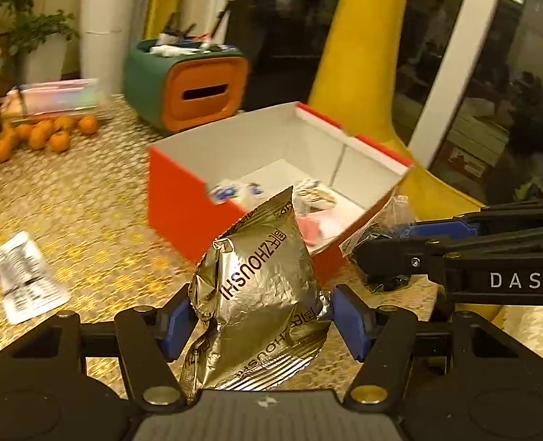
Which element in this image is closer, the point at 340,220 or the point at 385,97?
the point at 340,220

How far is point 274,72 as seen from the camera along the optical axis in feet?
7.430

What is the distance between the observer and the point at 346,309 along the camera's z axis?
118 millimetres

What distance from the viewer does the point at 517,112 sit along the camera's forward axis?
4.181 feet

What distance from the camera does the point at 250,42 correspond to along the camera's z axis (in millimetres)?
1836

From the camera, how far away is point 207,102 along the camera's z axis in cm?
57.6

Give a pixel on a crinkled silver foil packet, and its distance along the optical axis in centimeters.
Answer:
(259, 293), 12.6 centimeters

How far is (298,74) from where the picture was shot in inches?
97.42

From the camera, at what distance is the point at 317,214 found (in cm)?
48.8

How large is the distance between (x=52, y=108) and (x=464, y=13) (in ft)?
3.547

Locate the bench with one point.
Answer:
[81,212]

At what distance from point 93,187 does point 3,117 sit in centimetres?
24.6

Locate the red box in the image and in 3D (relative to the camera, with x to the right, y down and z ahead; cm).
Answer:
(179,199), at (-9.2, -2.1, 34.7)

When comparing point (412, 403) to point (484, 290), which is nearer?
point (412, 403)

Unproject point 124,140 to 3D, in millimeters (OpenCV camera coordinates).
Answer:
(-245, -132, 543)

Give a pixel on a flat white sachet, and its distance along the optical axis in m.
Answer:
[23,277], 0.282 m

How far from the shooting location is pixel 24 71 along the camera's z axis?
123.0cm

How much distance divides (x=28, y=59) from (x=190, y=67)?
129.4 centimetres

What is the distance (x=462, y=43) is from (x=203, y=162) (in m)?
0.903

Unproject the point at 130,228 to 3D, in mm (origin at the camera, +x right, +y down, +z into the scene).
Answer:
(-168, 10, 399)

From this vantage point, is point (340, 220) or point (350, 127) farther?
point (350, 127)
